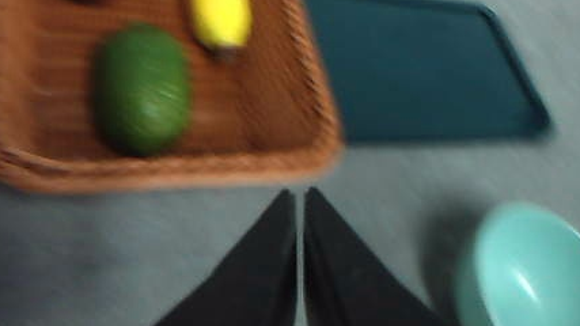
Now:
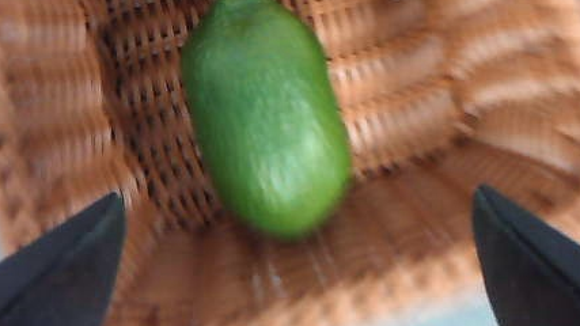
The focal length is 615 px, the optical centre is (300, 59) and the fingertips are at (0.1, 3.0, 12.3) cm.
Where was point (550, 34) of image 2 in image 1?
[304, 75]
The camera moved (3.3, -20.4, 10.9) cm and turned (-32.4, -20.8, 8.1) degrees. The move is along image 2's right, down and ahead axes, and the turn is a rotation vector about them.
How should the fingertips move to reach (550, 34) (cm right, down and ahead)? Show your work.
Same point in image 1: (304, 75)
Lens distortion: small
With the camera's turn undone = (304, 75) rotated by (32.4, 20.8, -8.1) degrees = (539, -348)
Parallax in y = -348 − 34 = -382 px
Pixels from centre = -348 − 59 = -407 px
Depth = (focal length × move down − pixels from centre × move ahead) / parallax = (615 × (-20.4) − (-407) × 10.9) / (-382) = (-12546 − (-4436.3)) / (-382) = -8109.7 / (-382) = 21.2 cm
Right of the camera = (x − centre x) × depth / focal length = (550 − 300) × 21.2 / 615 = 8.6 cm
Down from the camera = (y − centre y) × depth / focal length = (34 − 59) × 21.2 / 615 = -0.9 cm
Offset = (right, down, depth) − fingertips = (8.6, -0.9, 21.2) − (0.1, 3.0, 12.3) = (8.5, -3.9, 8.9) cm
If I closed now, would that point be between the fingertips? no
